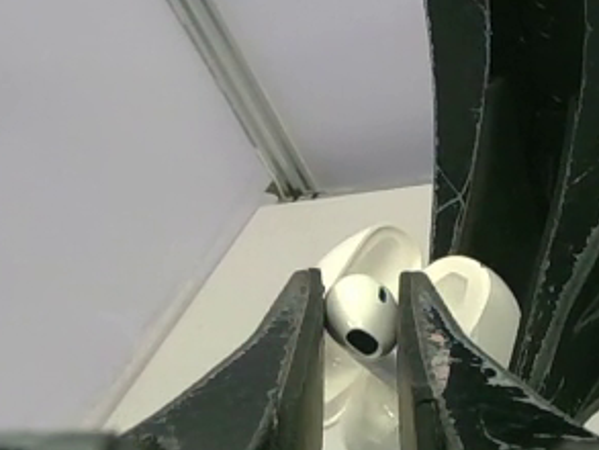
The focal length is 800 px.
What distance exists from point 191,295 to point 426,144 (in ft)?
1.046

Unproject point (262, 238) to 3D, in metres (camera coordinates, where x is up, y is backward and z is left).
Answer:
(-0.015, -0.941, 0.041)

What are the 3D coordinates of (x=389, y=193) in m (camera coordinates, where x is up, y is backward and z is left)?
(0.036, -0.889, -0.101)

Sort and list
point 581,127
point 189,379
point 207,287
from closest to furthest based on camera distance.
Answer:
point 581,127 → point 189,379 → point 207,287

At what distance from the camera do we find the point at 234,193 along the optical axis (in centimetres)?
98.3

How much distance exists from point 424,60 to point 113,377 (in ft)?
1.508

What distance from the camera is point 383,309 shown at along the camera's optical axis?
0.465 ft

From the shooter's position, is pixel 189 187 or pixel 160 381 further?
pixel 189 187

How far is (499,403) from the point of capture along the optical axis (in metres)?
0.085

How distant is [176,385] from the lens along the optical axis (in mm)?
788

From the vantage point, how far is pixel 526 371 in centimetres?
16.9

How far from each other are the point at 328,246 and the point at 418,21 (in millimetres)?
257

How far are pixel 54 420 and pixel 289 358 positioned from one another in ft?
2.352

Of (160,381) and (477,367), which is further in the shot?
(160,381)

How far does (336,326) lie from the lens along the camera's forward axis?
0.462 ft

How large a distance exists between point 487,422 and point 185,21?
905mm

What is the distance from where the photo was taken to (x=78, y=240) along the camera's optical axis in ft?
2.620

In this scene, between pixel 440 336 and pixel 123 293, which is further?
pixel 123 293

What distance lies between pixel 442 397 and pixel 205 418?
2.6 centimetres

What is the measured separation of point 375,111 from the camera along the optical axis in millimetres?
927

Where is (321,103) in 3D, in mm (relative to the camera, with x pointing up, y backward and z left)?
(146, -955, -28)

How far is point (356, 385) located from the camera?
16.6 cm

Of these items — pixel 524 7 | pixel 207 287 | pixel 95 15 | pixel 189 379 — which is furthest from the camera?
pixel 207 287
